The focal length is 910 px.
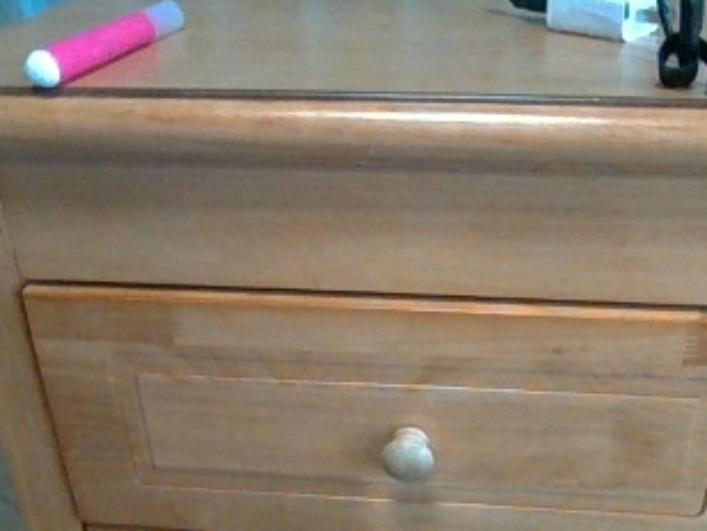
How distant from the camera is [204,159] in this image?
40.2 centimetres

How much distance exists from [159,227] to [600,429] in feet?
0.752

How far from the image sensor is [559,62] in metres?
0.419

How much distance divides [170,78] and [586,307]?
0.210 metres

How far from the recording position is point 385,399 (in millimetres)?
441

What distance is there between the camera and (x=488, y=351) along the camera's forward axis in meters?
0.421

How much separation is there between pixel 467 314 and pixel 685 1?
0.157 meters

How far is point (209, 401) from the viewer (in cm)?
45.7

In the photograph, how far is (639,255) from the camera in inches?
15.44

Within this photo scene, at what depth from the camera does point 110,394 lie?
465 millimetres

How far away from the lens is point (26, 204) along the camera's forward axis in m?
0.430

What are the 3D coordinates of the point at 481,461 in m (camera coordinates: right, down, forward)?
(0.065, 0.099, 0.450)

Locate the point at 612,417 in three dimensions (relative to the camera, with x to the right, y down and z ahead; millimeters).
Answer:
(124, 73, 427)

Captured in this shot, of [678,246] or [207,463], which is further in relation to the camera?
[207,463]

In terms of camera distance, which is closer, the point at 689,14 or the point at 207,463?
the point at 689,14

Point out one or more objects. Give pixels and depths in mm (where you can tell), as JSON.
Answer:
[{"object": "white charger block", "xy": [607, 10], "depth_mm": 458}, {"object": "black cable", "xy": [680, 37]}]

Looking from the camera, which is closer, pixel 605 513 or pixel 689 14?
pixel 689 14

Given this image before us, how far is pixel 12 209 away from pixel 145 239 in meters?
0.063
